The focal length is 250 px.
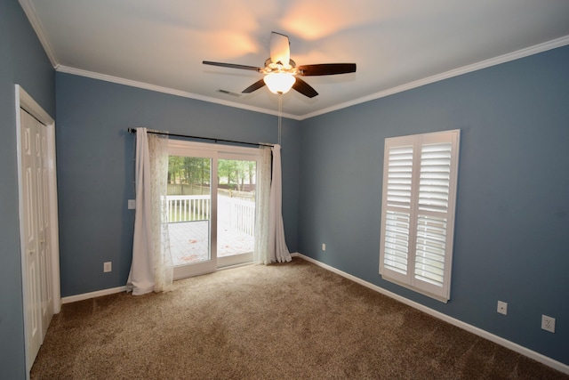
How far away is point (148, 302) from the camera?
3070 mm

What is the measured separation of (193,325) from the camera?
263cm

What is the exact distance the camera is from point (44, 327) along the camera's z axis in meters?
2.35

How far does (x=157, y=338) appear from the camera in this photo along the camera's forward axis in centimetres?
241

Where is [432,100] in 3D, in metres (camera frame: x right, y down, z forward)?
(1.71, -1.04, 2.91)

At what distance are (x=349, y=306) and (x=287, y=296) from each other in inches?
30.9

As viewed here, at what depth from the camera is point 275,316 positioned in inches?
111

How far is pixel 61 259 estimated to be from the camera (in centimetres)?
296

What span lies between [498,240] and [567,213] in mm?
539

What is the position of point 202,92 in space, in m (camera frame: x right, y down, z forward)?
(-1.19, -1.40, 3.65)

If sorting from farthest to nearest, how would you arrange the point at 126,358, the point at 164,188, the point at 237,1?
1. the point at 164,188
2. the point at 126,358
3. the point at 237,1

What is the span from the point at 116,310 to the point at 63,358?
760mm

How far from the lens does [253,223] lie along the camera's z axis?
448cm

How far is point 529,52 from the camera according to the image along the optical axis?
7.30 feet

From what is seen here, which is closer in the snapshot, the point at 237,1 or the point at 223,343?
the point at 237,1

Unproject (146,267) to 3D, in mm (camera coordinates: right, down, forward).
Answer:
(-1831, 1025, 3340)

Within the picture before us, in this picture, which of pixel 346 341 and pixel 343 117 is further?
pixel 343 117

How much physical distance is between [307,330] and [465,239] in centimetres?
190

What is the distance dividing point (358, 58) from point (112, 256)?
3732mm

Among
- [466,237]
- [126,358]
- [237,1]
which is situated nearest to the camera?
[237,1]

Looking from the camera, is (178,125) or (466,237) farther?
(178,125)

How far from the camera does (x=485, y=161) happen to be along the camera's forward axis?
250 centimetres

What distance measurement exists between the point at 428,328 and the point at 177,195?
3.51m
